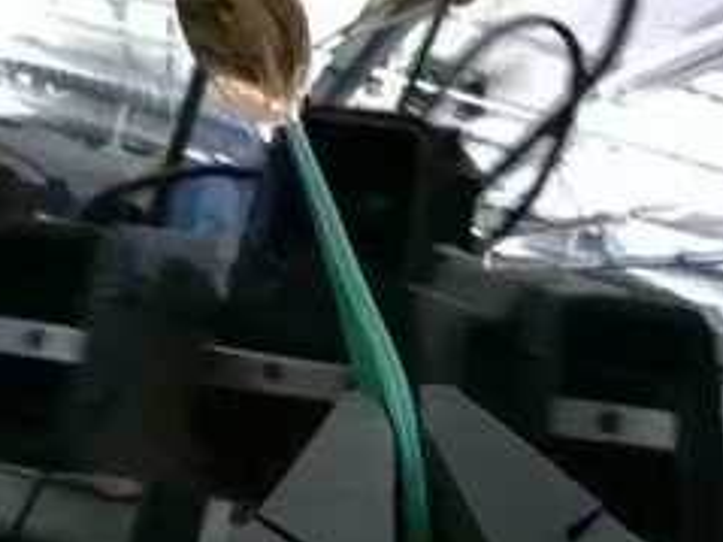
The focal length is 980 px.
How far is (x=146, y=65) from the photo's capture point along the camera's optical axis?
5.176 m

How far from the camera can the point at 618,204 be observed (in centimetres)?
476.1

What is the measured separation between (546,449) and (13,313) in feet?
0.438

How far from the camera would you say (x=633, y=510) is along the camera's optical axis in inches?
9.20

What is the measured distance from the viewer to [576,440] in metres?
0.229

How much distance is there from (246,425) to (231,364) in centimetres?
1.5

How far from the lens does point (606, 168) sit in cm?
472.7

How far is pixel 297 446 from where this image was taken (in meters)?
0.236

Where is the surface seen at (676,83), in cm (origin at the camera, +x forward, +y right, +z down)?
(429.6, 134.4, -80.8)

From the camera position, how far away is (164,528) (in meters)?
0.572

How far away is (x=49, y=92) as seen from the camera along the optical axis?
5.242m

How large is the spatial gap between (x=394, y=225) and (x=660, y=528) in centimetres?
10.0

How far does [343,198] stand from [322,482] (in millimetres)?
189

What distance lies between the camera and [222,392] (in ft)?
0.772

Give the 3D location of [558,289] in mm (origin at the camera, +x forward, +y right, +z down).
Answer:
(233, 45, 4)

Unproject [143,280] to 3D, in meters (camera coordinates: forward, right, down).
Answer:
(0.226, -0.051, 0.002)

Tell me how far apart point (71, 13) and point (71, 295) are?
17.162ft

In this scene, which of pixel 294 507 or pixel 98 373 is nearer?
pixel 294 507

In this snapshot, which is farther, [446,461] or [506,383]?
[506,383]
